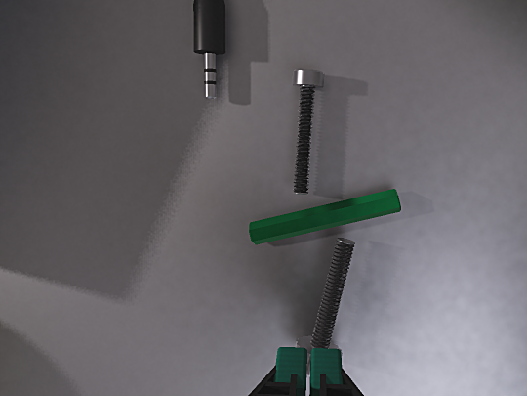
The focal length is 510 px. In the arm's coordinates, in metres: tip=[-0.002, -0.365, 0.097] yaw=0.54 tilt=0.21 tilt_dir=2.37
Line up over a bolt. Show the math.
Bolt: at (330, 300)
Spot straight below the gripper: (311, 346)
Offset right in the image: about 0.005 m
Offset up in the image: about 0.014 m
Image right, in the arm's axes = (cos(yaw), sin(yaw)) = (cos(0.54), sin(0.54)) = (0.858, 0.514)
Image up, in the arm's axes = (-sin(yaw), cos(yaw)) = (-0.514, 0.858)
Move = offset right * image right + offset up * image up = 0.005 * (0.858, 0.514) + 0.014 * (-0.514, 0.858) = (-0.003, 0.015) m
New position = tip + move = (-0.002, -0.365) + (-0.003, 0.015) = (-0.005, -0.350) m
Length of the move = sqrt((-0.003)^2 + 0.015^2) = 0.015 m
Lined up before the move (within 0.02 m)? 0.015 < 0.02, so yes
